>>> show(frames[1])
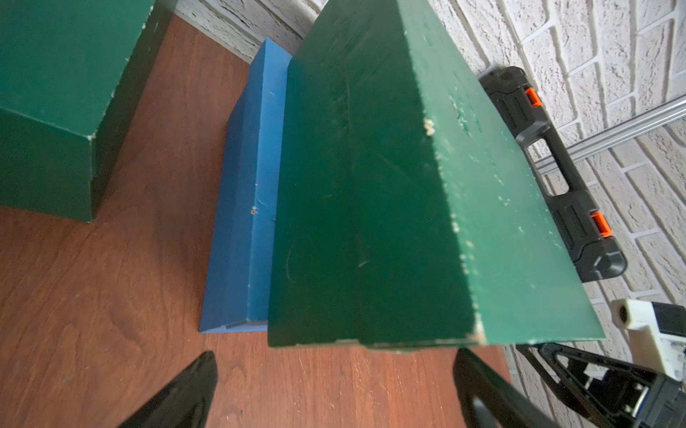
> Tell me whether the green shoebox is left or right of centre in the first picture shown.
left
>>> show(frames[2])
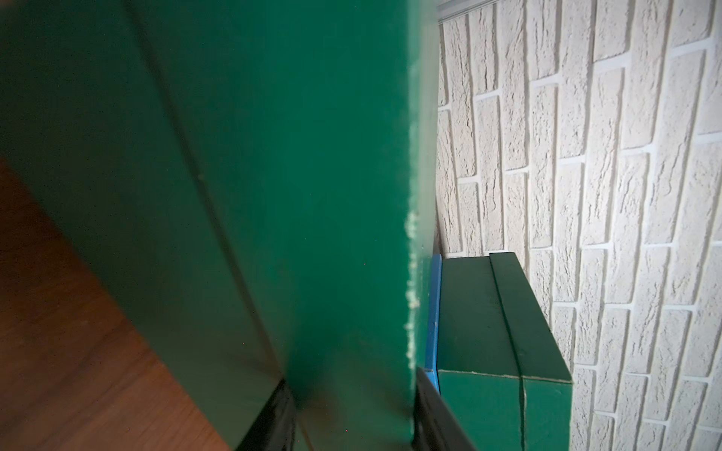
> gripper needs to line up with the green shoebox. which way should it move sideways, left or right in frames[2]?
right
